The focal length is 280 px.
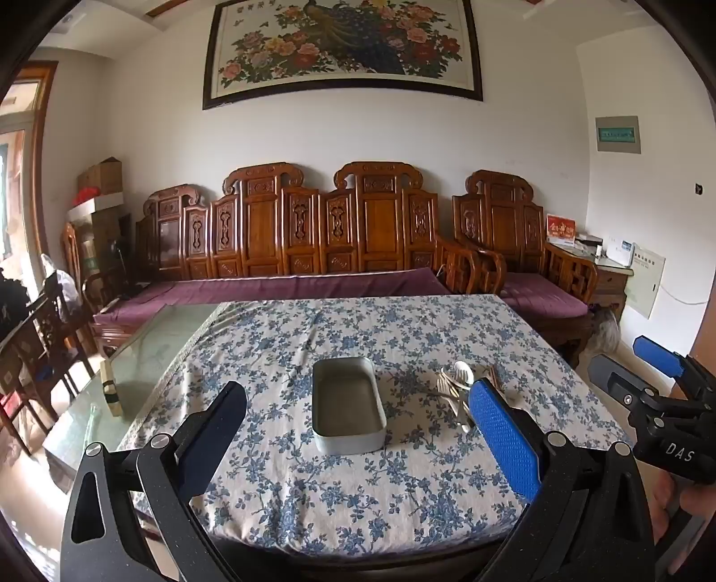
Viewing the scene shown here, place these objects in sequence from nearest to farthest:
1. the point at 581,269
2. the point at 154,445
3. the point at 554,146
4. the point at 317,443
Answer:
1. the point at 154,445
2. the point at 317,443
3. the point at 581,269
4. the point at 554,146

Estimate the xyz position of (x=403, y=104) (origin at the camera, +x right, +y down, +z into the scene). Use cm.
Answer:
(27.7, -121.8, 133.3)

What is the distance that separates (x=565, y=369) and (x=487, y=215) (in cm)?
124.6

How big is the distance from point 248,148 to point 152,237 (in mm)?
933

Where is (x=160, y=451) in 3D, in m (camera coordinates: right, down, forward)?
(-0.061, 0.045, 0.060)

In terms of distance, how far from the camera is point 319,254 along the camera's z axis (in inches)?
62.16

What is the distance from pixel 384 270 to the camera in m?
1.61

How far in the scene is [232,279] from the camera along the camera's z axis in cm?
154.4

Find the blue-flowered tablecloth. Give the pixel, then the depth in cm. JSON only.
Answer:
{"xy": [340, 497], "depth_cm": 34.0}

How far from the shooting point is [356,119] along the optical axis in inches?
54.25

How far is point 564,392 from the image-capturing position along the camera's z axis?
0.49 metres

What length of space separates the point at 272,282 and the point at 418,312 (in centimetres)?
89.9

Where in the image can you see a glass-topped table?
(148, 358)

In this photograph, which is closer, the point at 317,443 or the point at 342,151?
the point at 317,443

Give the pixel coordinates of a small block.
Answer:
(110,387)

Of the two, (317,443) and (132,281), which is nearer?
(317,443)

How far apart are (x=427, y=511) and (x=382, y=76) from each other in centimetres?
191.9

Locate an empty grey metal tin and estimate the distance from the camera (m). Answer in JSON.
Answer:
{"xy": [348, 405], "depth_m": 0.521}

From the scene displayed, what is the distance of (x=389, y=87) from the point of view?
127.0cm

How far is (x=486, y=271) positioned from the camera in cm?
119.7

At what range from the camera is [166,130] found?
1.29 m
